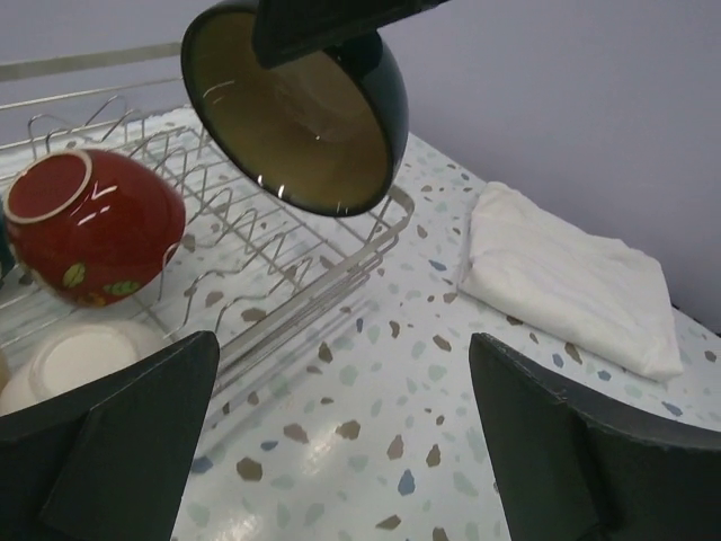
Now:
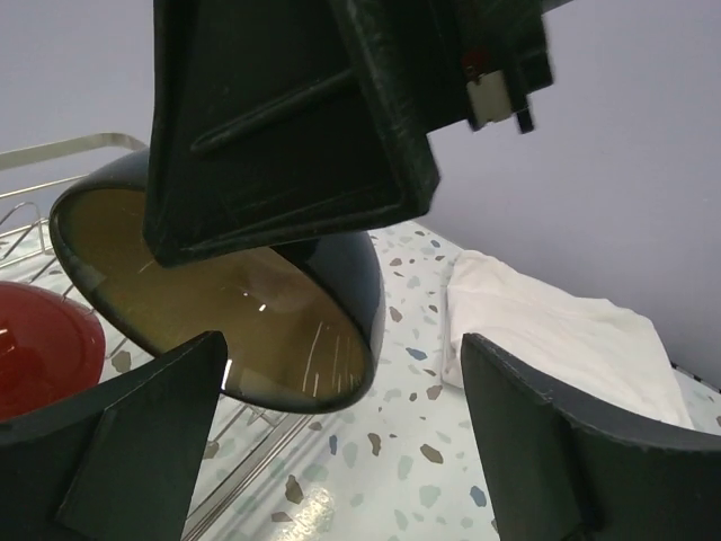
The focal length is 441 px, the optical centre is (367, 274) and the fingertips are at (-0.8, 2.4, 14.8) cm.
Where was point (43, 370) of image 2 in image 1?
[141, 223]
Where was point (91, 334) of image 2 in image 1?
[175, 206]
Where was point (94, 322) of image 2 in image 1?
[176, 198]
